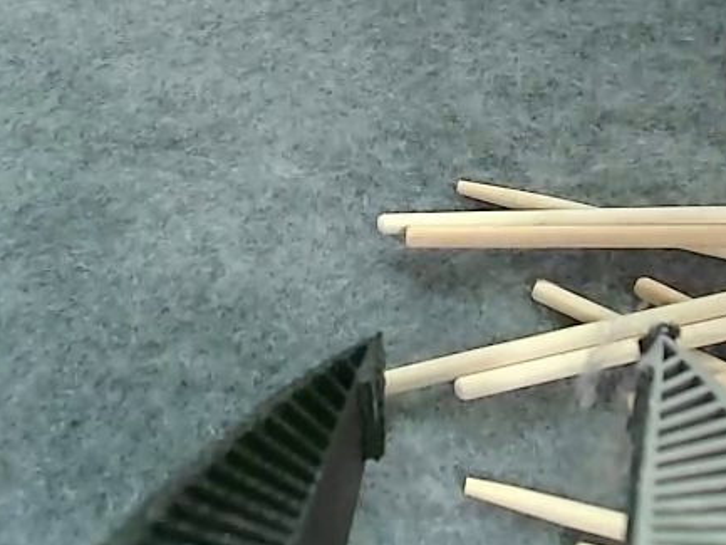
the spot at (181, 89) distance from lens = 23.3cm.
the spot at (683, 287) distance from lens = 18.4cm.
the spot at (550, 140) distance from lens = 20.7cm.
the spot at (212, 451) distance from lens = 10.3cm.
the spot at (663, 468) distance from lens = 8.8cm.
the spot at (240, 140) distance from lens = 22.2cm.
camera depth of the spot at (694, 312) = 17.1cm.
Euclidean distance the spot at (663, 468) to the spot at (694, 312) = 9.4cm.
